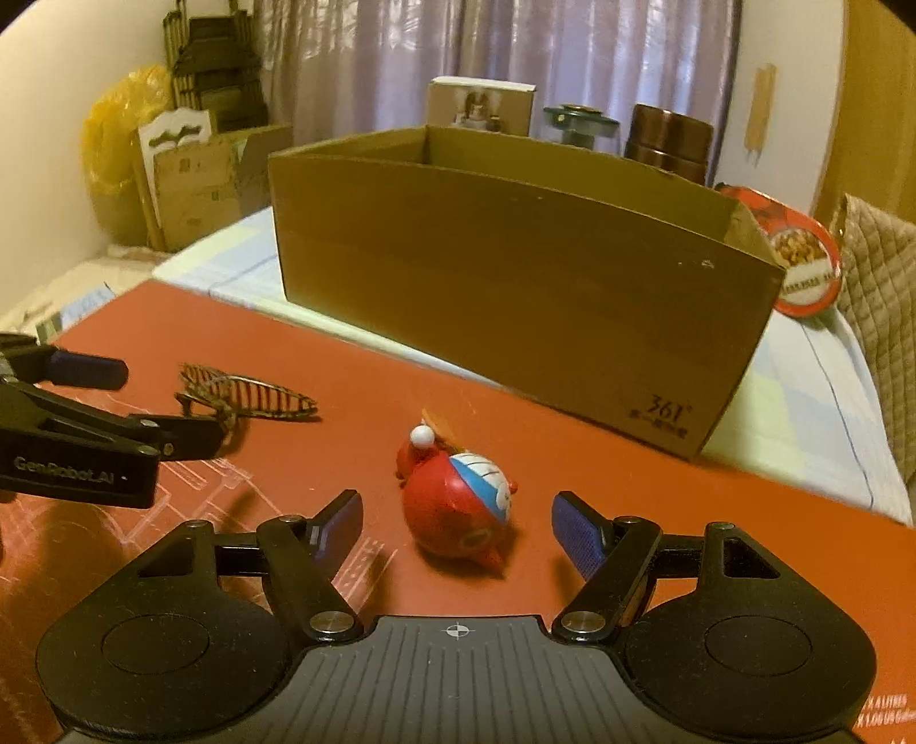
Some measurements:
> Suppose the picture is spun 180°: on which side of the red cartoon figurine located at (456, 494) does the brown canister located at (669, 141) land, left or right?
Left
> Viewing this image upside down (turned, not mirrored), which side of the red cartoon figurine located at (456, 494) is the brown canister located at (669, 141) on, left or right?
Left
